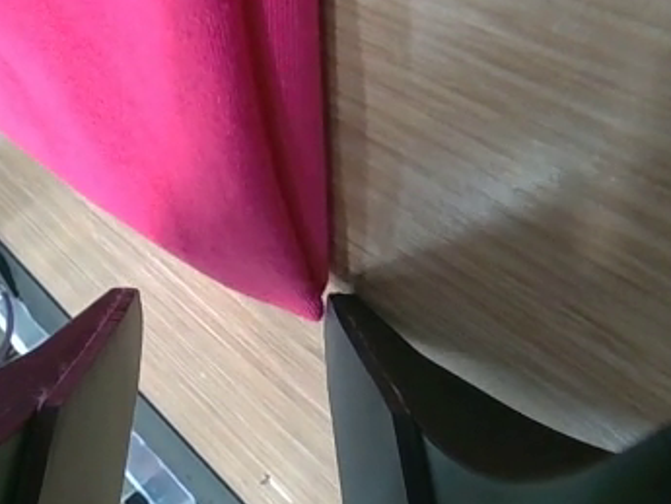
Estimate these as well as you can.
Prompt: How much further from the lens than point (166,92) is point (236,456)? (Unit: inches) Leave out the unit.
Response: 9.3

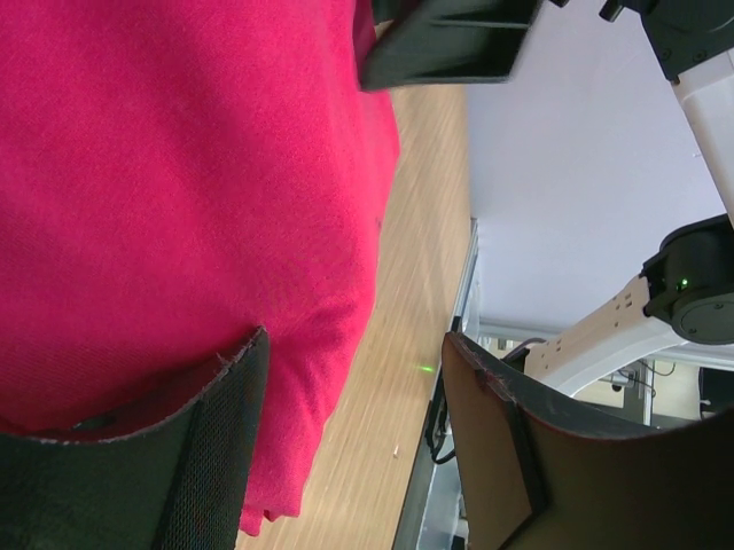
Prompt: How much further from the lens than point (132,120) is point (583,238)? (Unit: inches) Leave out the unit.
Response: 26.7

